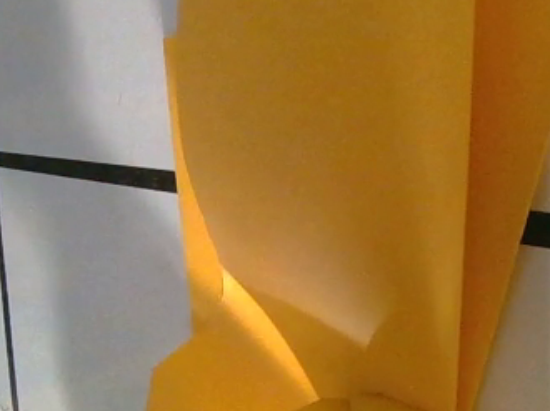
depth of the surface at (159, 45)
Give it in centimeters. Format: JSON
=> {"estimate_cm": 11.6}
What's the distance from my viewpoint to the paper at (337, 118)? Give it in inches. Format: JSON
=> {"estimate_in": 3.2}
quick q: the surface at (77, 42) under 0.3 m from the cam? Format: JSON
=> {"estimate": true}
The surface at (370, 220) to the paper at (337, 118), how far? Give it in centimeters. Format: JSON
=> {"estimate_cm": 1.3}
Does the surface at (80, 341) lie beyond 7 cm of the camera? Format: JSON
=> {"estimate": true}
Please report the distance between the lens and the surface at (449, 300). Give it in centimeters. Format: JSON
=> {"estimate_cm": 7.7}
